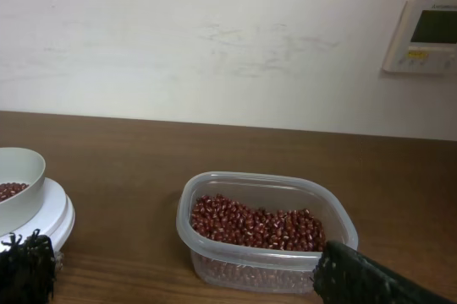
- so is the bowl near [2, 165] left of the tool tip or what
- yes
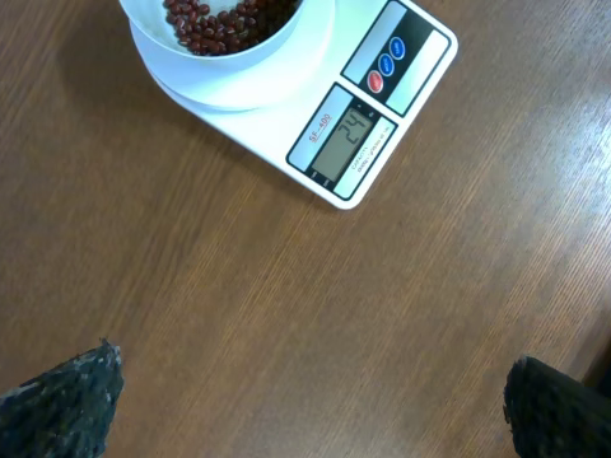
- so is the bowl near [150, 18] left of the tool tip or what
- yes
